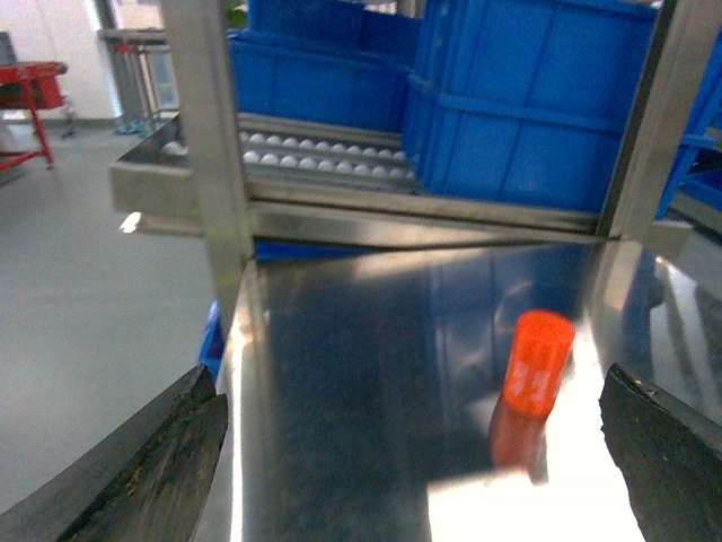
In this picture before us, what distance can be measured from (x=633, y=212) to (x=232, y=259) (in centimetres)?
61.9

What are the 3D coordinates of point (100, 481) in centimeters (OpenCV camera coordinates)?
(-3.8, 2.9, 6.5)

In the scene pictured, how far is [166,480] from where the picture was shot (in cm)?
7.7

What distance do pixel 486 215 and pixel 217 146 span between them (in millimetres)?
417

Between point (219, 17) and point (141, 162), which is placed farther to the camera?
point (141, 162)

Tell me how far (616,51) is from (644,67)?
0.198 feet

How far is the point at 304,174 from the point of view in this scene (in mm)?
853

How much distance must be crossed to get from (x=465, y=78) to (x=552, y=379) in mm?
487

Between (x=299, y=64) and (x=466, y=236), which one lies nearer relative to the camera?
(x=466, y=236)

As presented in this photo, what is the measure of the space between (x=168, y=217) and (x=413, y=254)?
36.8cm

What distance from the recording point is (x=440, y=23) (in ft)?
2.417

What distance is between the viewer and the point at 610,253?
0.690m

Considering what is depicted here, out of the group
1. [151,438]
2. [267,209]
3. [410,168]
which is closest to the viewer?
[151,438]

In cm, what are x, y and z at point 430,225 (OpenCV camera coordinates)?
(9.3, -8.5, 69.2)

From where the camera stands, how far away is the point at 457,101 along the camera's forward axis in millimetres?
677

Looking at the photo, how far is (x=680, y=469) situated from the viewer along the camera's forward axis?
0.249 feet

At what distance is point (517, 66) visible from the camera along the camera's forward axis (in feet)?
2.202

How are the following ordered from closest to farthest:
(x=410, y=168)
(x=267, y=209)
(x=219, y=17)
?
(x=219, y=17) → (x=267, y=209) → (x=410, y=168)

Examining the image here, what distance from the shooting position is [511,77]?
67.9 cm

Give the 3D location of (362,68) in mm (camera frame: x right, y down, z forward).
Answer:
(-14, -494, 1053)

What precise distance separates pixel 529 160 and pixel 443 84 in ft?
0.621

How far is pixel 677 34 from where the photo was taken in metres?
0.578

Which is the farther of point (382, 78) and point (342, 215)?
point (382, 78)
